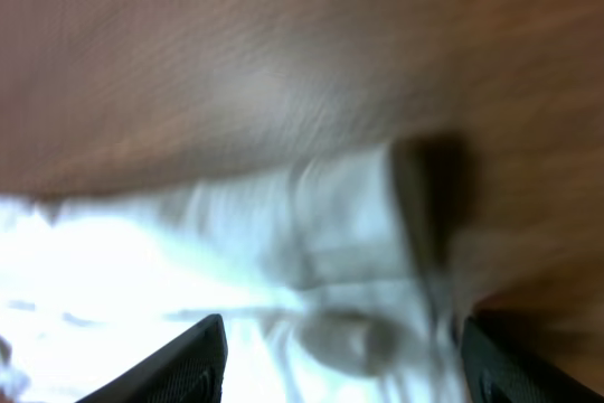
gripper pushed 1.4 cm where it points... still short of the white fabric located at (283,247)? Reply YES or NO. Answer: YES
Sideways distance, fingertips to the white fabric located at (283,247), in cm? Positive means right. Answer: -2.3
